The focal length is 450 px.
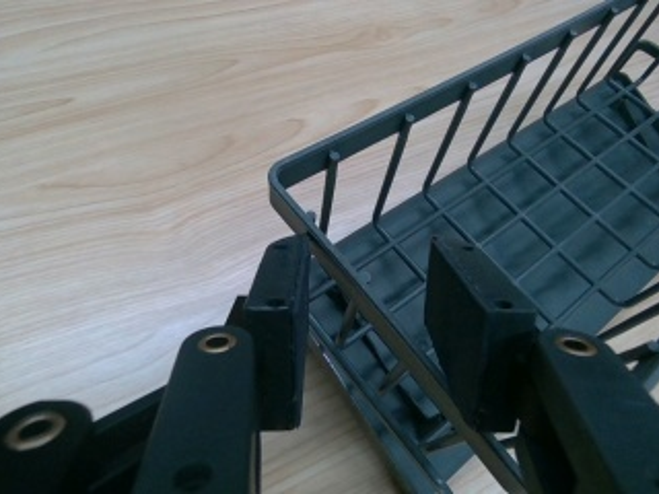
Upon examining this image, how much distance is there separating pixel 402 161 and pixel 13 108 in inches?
8.66

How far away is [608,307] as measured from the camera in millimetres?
203

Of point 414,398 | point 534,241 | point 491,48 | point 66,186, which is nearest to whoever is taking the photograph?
point 414,398

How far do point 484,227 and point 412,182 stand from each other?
0.201ft

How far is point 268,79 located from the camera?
0.278 metres

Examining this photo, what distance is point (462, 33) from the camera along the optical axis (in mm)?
321

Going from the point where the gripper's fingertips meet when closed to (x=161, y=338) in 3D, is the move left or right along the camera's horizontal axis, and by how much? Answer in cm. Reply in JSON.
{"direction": "left", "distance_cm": 8.1}

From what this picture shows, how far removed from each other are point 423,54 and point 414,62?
0.037ft

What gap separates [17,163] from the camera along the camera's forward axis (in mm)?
228

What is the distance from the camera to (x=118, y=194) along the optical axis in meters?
0.225

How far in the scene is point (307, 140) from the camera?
255 millimetres

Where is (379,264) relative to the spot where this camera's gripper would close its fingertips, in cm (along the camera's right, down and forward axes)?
(1.1, -0.1, 6.1)

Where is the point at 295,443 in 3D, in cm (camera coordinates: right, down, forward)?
(-1.4, 7.9, 17.9)

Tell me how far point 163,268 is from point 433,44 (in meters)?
0.237

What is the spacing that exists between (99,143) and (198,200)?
6.7 centimetres

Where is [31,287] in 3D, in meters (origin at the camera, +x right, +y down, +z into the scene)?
(-0.133, 0.018, 0.197)

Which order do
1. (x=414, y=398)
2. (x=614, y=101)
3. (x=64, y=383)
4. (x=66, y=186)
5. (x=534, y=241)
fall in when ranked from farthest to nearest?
(x=614, y=101) > (x=66, y=186) > (x=534, y=241) > (x=64, y=383) > (x=414, y=398)

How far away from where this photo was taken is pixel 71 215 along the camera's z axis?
217 millimetres

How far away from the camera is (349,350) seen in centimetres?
16.4

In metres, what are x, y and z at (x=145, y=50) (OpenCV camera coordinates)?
(-0.116, -0.124, 0.280)

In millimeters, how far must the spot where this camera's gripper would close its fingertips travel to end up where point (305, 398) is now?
95

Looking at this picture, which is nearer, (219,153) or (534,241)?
(534,241)

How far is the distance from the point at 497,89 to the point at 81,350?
283 millimetres

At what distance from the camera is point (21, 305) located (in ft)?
0.631

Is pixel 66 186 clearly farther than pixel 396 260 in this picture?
Yes

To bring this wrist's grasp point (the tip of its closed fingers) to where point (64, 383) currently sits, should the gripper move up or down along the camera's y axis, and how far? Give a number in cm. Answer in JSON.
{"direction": "down", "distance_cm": 4.8}
